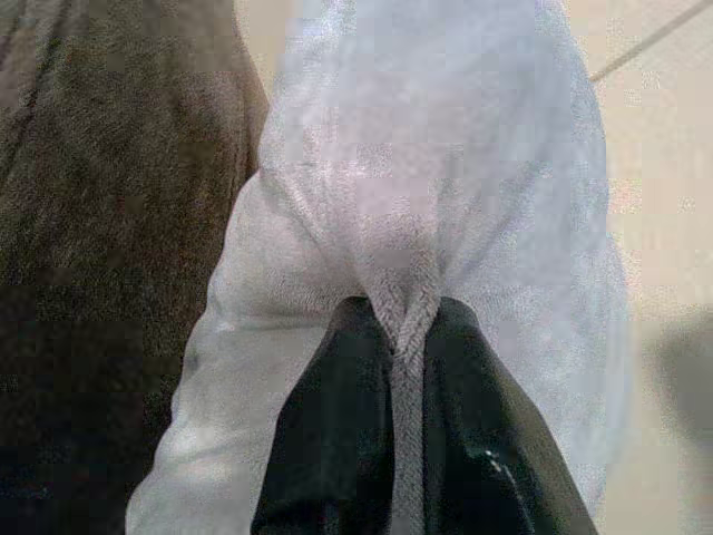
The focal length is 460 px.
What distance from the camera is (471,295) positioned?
0.104m

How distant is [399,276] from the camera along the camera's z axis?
85mm

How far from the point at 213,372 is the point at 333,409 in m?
0.069

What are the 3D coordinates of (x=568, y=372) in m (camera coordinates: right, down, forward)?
(0.057, 0.029, 0.124)

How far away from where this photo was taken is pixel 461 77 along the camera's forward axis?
0.109 metres

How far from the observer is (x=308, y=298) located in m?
0.105

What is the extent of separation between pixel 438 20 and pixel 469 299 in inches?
2.73

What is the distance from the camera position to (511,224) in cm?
10.8

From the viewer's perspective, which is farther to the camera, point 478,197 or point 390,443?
point 478,197

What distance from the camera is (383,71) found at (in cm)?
10.9

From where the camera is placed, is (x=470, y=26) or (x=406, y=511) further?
(x=470, y=26)

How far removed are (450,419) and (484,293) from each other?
0.047 metres

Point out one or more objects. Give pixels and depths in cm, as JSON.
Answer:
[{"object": "grey pillow", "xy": [446, 201], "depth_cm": 10.0}]

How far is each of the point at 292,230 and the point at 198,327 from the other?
0.048 meters

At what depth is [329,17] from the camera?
0.374 feet

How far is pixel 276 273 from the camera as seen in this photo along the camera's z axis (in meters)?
0.107

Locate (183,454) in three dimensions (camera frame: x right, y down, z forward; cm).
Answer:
(-4.5, 4.7, 11.5)
